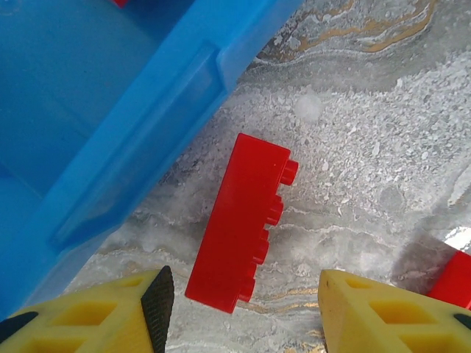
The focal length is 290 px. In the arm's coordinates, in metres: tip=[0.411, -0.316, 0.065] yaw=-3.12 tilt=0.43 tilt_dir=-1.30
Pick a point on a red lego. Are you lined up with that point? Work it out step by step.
Red lego: at (234, 245)
Spot straight below the gripper: (246, 274)
Gap right in the image ≈ -0.005 m
Gap up in the image ≈ 0.010 m
Image right, in the arm's axes = (cos(yaw), sin(yaw)) = (cos(-3.12), sin(-3.12)) = (-1.000, -0.022)
Image up, in the arm's axes = (-sin(yaw), cos(yaw)) = (0.022, -1.000)
Move = gap right × image right + gap up × image up = -0.005 × (-1.000, -0.022) + 0.010 × (0.022, -1.000) = (0.005, -0.010) m
Target = tip + move = (0.411, -0.316) + (0.005, -0.010) = (0.416, -0.326) m
Length of the move = √(0.005² + (-0.010)²) = 0.011 m
Lined up (within 0.02 m)? 0.011 < 0.02, so yes
